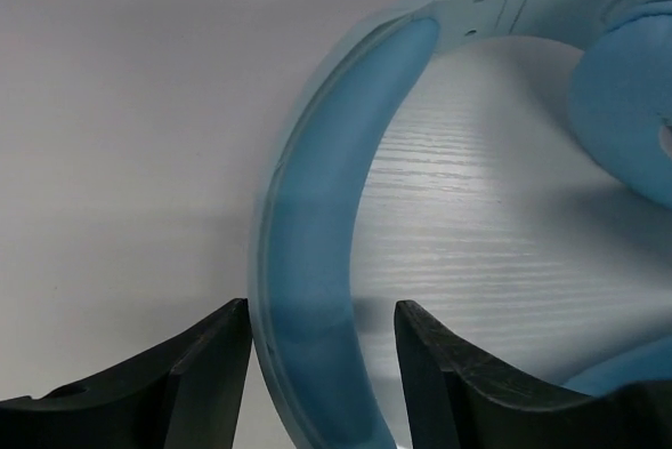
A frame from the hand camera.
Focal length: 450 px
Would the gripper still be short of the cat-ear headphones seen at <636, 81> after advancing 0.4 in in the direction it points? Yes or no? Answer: yes
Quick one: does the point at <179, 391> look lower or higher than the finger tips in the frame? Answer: lower
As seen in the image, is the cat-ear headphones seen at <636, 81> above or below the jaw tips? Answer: above
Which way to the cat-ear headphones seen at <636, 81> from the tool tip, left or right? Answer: right
